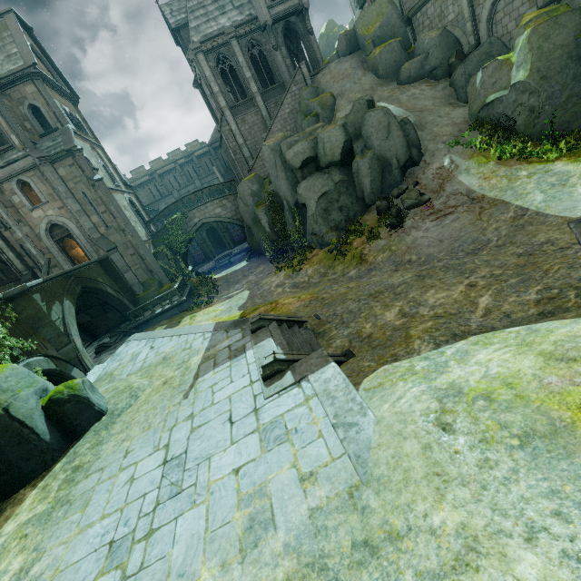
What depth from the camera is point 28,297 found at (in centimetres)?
1221

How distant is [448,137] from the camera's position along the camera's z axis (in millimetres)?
15977

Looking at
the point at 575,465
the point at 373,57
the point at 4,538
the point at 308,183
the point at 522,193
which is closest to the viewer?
the point at 575,465

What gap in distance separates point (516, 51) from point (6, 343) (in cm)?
2515

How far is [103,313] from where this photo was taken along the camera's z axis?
67.9ft

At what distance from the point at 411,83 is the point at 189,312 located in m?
22.2

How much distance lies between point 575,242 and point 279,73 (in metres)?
29.4

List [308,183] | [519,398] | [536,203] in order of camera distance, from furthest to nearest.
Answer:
[308,183]
[536,203]
[519,398]

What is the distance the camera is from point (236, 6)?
86.2ft

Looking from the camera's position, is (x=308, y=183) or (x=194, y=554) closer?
(x=194, y=554)

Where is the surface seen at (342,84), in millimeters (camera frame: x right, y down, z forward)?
(4172, -16435, 23219)

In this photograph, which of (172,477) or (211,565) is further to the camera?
(172,477)

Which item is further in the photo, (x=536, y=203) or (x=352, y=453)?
(x=536, y=203)

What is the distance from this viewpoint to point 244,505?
4.55m

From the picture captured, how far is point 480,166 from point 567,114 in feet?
11.6

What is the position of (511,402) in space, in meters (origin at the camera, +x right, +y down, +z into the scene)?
(2.92, 1.48, 3.84)

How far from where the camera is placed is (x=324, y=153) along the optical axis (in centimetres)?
1800

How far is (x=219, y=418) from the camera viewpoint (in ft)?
22.1

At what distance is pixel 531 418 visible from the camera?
350 cm

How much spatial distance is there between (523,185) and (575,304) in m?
8.61

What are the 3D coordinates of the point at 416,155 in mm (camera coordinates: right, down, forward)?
(6999, -7505, 16172)

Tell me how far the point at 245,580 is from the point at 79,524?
4.33 metres

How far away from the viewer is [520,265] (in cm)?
848
